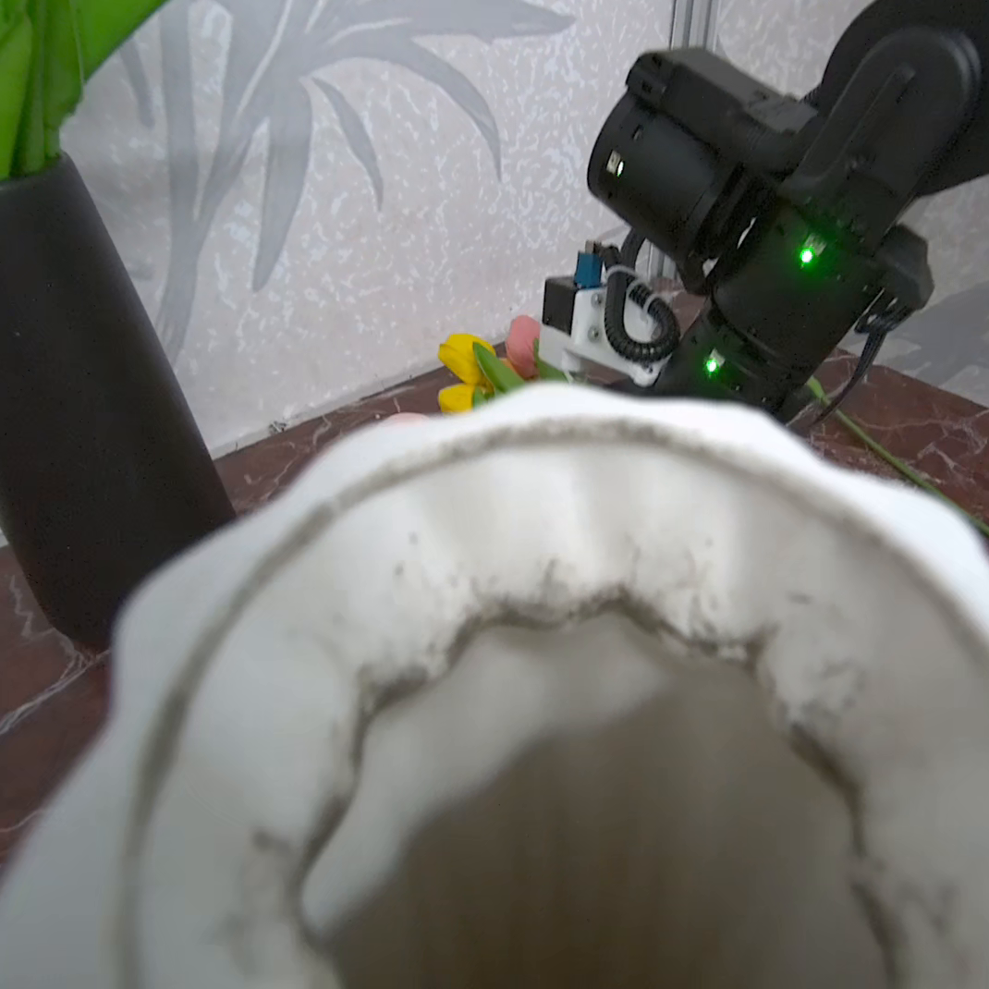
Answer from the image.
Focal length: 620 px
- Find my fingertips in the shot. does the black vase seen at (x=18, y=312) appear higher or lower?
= higher
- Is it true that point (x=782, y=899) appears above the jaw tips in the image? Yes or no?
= no
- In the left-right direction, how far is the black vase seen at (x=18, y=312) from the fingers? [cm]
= left: 20.7
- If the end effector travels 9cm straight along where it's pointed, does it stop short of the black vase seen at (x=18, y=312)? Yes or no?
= yes
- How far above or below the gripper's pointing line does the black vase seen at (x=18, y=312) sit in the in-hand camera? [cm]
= up: 2.0
